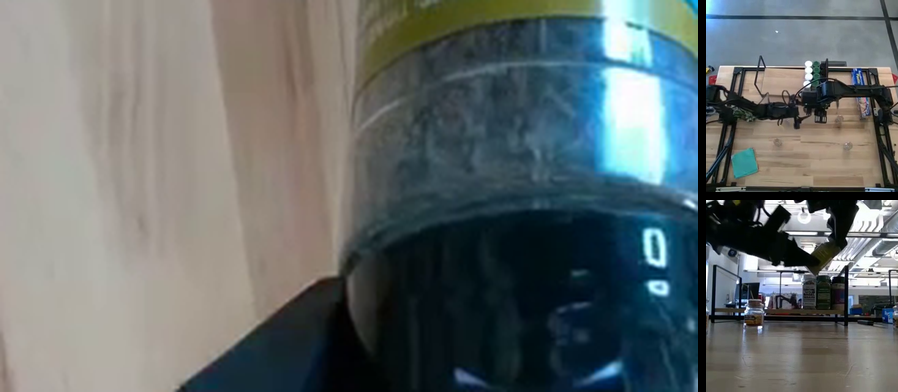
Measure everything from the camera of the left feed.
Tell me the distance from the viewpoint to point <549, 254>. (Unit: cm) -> 7.7 cm
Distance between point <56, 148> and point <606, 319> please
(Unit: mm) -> 243 mm
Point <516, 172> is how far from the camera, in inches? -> 3.2 in
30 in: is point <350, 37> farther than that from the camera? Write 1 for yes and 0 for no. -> 0
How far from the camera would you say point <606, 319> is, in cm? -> 7.4 cm
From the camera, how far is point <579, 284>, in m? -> 0.076 m
